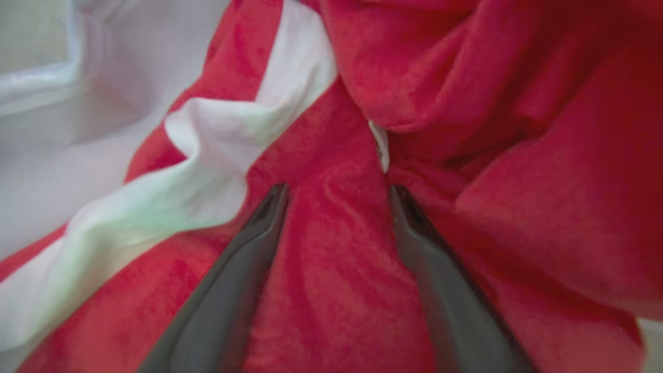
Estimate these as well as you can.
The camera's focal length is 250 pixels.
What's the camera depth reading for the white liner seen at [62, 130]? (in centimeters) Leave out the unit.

7.6

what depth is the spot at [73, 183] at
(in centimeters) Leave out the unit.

8.4

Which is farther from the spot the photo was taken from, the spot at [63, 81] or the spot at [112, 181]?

spot at [112, 181]

